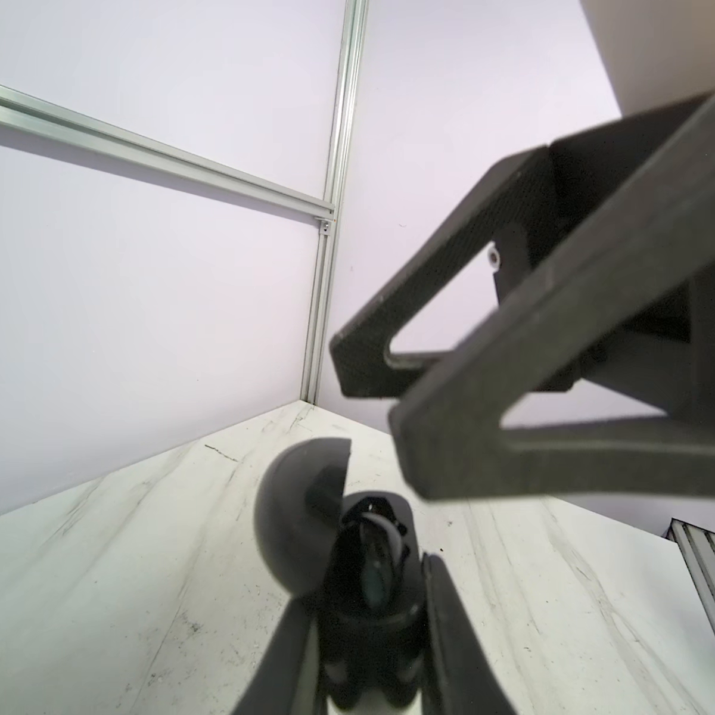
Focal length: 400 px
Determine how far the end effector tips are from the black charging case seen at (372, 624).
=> 25 mm
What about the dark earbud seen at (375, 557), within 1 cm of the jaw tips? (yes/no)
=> No
